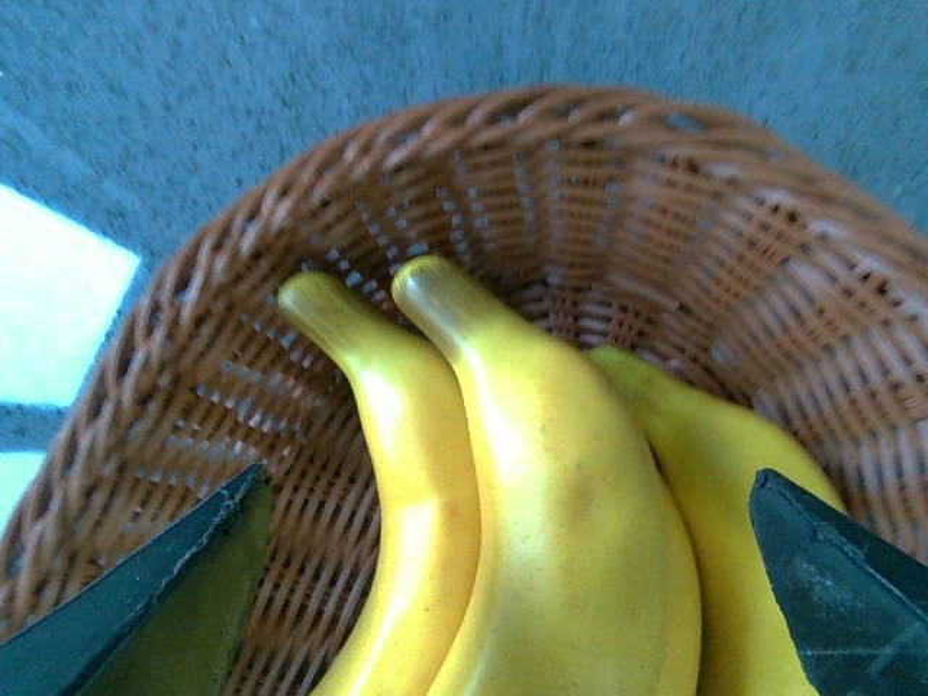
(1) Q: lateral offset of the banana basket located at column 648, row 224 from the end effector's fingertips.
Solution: right: 0.044 m
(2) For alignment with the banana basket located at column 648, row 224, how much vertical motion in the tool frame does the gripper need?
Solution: up: 0.020 m
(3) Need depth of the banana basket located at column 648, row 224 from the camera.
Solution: 0.163 m
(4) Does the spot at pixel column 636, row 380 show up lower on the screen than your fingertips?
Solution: no
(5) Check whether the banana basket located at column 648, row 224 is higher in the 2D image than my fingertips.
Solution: yes
